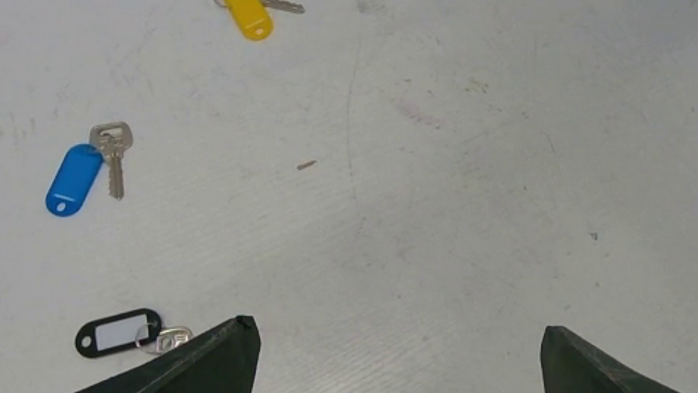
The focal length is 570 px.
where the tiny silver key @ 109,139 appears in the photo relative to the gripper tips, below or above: Above.
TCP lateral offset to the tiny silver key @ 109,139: 7.6 in left.
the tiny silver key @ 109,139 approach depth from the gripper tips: 8.2 in.
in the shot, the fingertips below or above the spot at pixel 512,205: Below.
